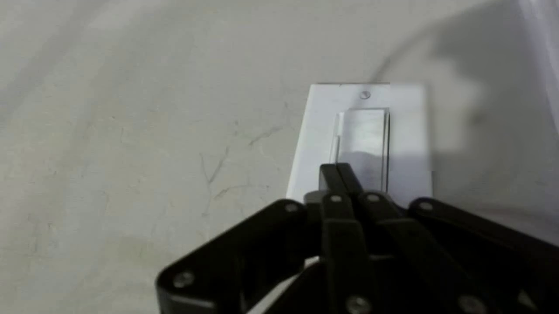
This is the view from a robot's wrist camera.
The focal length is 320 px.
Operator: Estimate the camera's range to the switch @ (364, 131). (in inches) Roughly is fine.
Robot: 8 in.
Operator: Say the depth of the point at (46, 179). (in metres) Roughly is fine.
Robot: 0.24 m.
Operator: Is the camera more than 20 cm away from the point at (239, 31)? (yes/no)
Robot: Yes.
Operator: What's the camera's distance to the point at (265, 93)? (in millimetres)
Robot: 240 mm.
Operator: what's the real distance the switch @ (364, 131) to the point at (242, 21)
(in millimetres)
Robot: 176 mm.
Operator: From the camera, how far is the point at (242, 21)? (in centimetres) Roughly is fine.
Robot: 30 cm.
